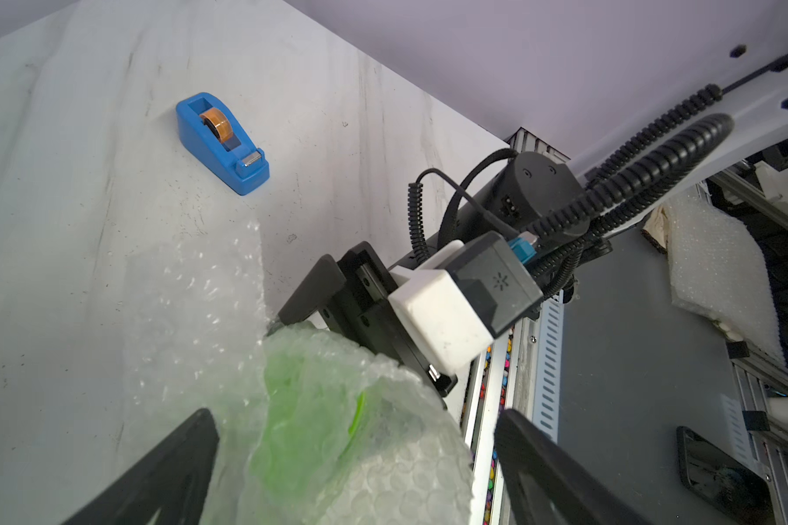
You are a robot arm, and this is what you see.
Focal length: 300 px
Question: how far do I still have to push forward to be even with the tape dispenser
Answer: 0.310 m

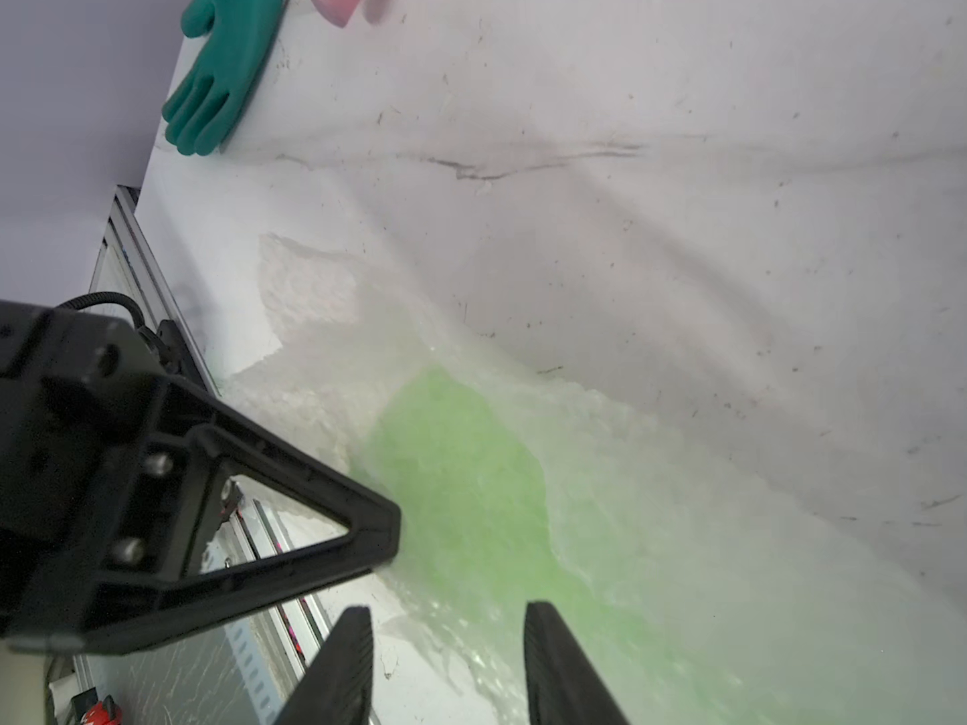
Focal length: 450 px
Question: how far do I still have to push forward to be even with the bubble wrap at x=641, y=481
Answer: 0.087 m

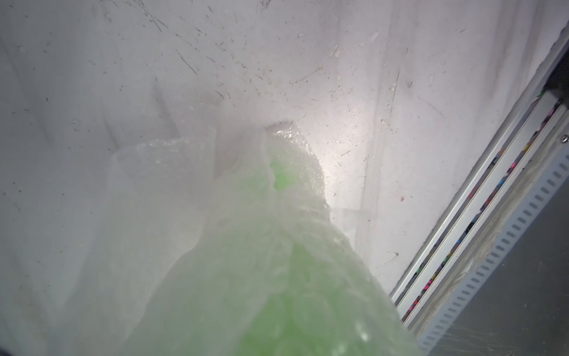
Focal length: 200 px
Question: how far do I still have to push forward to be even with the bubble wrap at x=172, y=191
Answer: 0.102 m

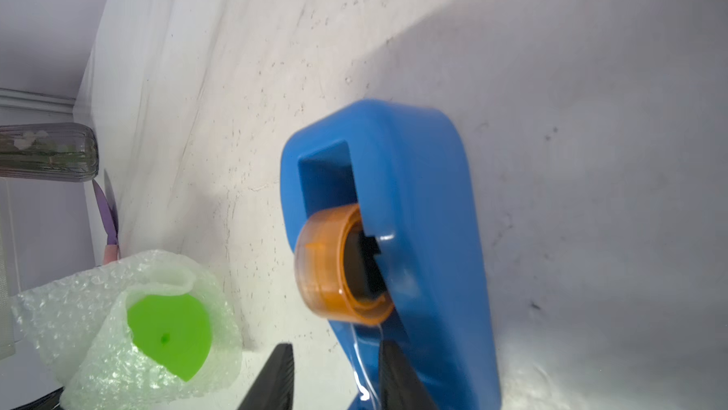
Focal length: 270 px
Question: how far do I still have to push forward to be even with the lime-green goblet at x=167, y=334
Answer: 0.075 m

